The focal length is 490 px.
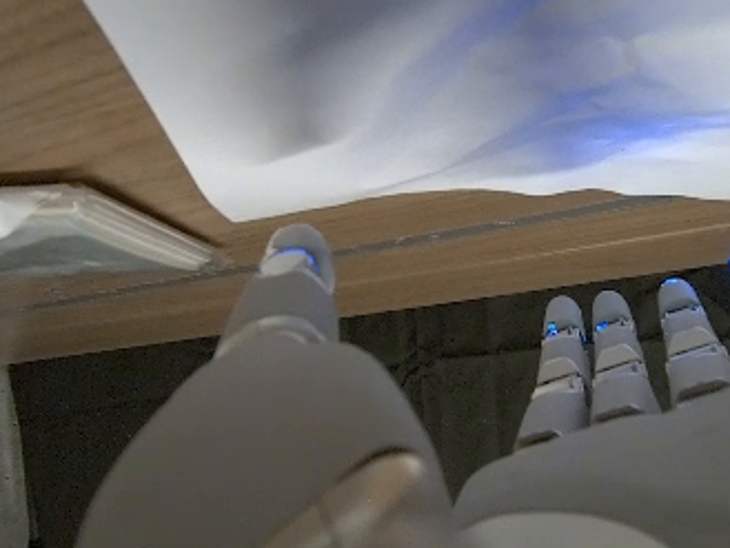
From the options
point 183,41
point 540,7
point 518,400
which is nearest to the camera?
point 540,7

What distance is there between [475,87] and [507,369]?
1.746 ft

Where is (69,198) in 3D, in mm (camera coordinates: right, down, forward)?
(-112, -27, 231)

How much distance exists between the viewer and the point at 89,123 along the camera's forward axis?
0.650ft

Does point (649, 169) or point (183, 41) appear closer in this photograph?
point (183, 41)

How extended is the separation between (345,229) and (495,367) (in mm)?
409

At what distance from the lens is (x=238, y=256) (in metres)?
0.362

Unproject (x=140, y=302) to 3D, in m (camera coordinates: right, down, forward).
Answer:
(-0.191, 0.025, 0.501)

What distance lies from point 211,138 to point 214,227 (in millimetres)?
116

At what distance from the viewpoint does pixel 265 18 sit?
0.462ft

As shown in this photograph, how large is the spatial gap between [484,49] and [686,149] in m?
0.126

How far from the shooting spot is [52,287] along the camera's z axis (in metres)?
0.427

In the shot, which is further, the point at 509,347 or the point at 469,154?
the point at 509,347

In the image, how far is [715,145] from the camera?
0.650ft

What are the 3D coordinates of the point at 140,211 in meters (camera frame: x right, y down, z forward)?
(-0.106, -0.028, 0.280)

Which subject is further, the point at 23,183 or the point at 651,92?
the point at 23,183

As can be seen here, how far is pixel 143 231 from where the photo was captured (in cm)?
27.0

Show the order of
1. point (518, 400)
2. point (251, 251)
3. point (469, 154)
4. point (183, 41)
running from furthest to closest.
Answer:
point (518, 400) > point (251, 251) > point (469, 154) > point (183, 41)

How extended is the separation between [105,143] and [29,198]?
0.043 m

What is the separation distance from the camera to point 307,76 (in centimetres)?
16.3

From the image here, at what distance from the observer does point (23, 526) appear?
3.473 ft

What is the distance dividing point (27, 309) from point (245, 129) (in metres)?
0.402

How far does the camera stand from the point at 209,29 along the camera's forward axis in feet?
0.480
